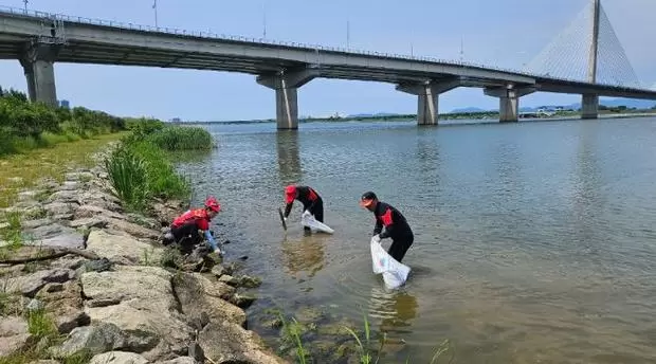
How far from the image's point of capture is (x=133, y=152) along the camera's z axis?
65.3 feet

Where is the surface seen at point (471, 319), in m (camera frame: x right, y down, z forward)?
(1.96, 1.87, 6.96)

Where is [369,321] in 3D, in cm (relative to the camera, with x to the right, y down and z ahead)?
(58, 193, 708)

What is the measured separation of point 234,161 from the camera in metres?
35.5

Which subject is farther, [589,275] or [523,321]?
[589,275]

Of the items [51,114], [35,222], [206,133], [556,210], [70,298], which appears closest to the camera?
[70,298]

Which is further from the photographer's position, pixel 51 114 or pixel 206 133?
pixel 206 133

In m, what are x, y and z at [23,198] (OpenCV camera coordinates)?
(-6.48, 0.35, 10.86)

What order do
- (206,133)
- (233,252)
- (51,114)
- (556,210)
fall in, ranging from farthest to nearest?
(206,133), (51,114), (556,210), (233,252)

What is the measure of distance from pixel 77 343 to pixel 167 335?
2.89ft

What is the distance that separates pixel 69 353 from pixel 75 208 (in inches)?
269

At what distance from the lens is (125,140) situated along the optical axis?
98.2 feet

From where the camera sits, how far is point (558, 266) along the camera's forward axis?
923cm

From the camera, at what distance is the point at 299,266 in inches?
392

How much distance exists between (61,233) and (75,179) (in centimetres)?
742

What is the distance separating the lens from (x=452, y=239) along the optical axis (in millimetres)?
11492

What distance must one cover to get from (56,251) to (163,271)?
1419mm

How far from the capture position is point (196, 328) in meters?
5.63

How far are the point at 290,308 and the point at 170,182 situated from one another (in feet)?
38.0

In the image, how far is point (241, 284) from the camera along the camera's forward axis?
28.7 ft

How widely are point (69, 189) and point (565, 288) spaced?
1115cm

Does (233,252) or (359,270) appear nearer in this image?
(359,270)

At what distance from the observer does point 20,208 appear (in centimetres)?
962
